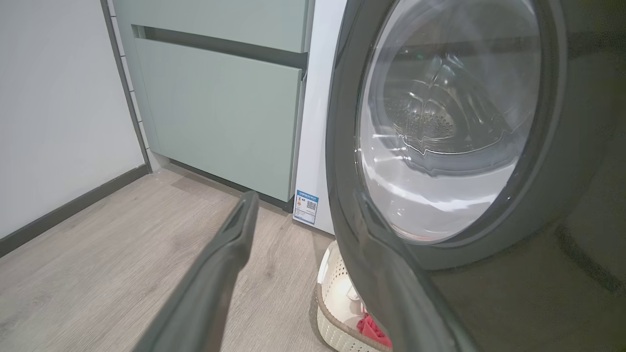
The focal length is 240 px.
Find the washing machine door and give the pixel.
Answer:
(563,195)

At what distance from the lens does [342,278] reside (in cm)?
62.3

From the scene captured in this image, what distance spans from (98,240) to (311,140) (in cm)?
67.7

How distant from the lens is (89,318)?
0.512 metres

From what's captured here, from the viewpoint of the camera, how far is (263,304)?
1.843ft

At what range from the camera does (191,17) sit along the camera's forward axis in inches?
21.47

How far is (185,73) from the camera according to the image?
0.639 meters

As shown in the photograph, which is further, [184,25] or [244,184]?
[244,184]

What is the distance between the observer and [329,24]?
440 millimetres

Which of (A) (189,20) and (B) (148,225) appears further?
(B) (148,225)

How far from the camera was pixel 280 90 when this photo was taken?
55.1cm

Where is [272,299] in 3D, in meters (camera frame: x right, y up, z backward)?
(-0.092, -0.312, -0.573)

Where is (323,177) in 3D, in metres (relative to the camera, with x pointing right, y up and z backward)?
(0.032, -0.022, -0.634)

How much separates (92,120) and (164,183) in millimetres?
309

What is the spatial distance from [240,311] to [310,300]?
16.2 cm

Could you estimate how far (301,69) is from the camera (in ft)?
1.666

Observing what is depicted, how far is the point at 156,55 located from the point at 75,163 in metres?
0.412
